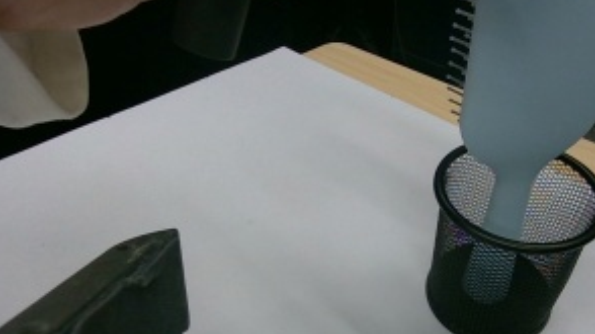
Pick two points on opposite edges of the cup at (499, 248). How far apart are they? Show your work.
Physical size ≈ 7.9 cm
Endpoints: (433, 243), (580, 255)
Apparent size = √((580 - 433)² + (255 - 243)²) = 147 px
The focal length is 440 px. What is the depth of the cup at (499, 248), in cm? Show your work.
Distance = focal length · physical size / apparent size = 440 · 7.9 / 147 = 23.6 cm
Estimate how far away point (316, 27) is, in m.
1.404
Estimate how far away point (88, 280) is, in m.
0.065
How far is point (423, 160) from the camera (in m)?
0.411
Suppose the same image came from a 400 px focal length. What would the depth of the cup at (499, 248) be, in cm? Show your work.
Distance = focal length · physical size / apparent size = 400 · 7.9 / 147 = 21.5 cm
